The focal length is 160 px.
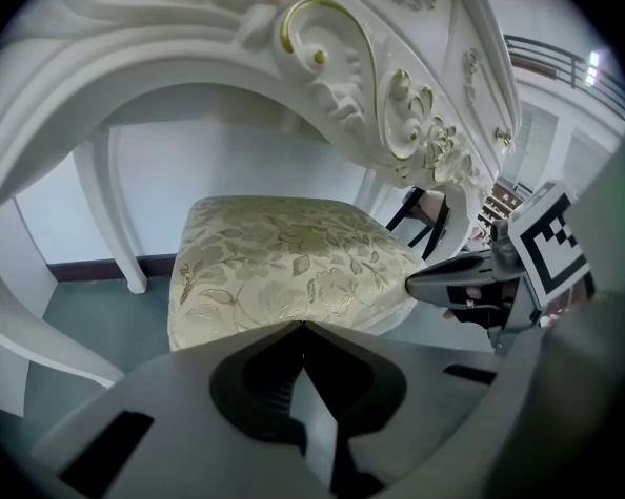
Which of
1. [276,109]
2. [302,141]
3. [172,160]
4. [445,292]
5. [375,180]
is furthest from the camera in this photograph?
[375,180]

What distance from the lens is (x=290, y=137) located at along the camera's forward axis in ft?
1.374

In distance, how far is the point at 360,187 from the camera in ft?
2.234

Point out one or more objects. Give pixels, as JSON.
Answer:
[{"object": "white carved dressing table", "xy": [366, 70]}]

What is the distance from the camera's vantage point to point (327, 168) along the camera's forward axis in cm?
55.1

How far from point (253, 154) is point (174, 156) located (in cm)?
22.0

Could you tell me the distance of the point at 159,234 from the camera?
39.1 centimetres

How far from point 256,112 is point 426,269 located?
512 mm

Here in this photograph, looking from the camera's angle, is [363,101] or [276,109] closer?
[363,101]

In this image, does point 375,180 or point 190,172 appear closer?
point 190,172

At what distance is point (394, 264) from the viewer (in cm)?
19.0

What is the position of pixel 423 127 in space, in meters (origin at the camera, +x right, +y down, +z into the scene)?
(0.072, -0.077, 0.076)

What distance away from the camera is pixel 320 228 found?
0.658 ft

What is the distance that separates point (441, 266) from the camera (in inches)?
6.36

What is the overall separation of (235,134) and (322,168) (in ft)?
1.032

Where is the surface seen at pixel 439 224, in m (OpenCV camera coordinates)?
(0.446, -0.086, 0.479)

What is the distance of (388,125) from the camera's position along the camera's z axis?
0.068 m

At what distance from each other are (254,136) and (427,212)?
662 millimetres
